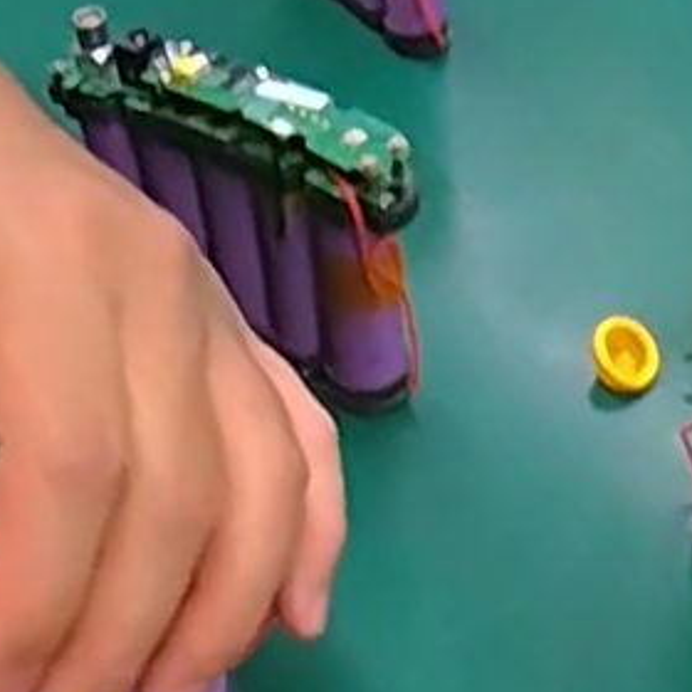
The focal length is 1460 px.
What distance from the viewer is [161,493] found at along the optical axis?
0.26 m

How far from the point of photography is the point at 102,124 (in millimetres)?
412

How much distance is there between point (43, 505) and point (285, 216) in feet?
0.52

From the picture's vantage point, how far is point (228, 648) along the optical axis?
0.28 meters

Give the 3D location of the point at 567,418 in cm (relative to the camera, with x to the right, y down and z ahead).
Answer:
(6.4, 2.1, 42.6)

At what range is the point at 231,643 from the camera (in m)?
0.28

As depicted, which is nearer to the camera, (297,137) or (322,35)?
(297,137)

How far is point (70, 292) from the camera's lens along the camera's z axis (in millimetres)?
264

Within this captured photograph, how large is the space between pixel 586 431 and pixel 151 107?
154 mm

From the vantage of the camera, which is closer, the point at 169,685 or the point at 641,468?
the point at 169,685

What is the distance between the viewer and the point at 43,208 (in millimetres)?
271

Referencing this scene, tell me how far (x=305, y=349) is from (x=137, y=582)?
16.6 cm

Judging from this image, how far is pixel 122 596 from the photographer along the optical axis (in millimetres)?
261

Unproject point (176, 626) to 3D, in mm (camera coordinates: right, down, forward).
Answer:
(-32, 52, 276)

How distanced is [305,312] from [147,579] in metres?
0.16

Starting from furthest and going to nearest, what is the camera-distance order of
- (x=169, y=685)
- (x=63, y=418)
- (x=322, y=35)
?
(x=322, y=35) → (x=169, y=685) → (x=63, y=418)

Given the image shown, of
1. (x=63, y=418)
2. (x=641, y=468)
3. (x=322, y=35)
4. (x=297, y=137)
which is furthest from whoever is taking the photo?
(x=322, y=35)

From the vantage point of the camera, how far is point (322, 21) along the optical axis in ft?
1.97

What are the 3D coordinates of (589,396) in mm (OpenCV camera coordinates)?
(72, 15, 431)

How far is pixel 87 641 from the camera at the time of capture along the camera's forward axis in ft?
0.86

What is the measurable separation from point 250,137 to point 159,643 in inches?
6.07

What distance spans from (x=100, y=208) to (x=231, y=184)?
0.430 ft
